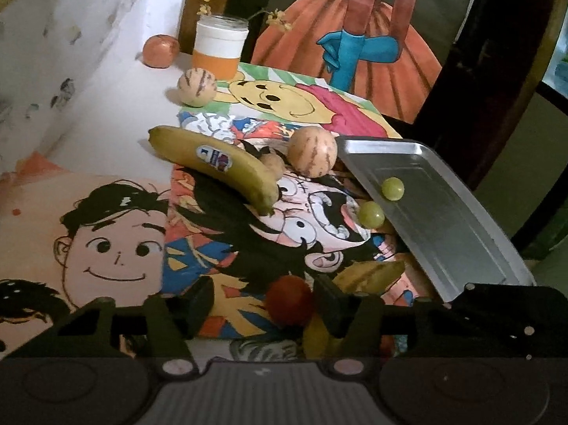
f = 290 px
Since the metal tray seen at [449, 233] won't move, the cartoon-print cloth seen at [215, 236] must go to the right in the image to meet it.
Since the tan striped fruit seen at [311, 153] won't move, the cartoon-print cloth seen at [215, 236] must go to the right in the image to meet it.
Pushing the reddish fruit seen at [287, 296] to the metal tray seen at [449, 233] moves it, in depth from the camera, farther
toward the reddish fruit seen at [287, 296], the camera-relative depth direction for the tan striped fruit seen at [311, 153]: closer
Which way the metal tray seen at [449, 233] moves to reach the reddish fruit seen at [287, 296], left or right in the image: left.
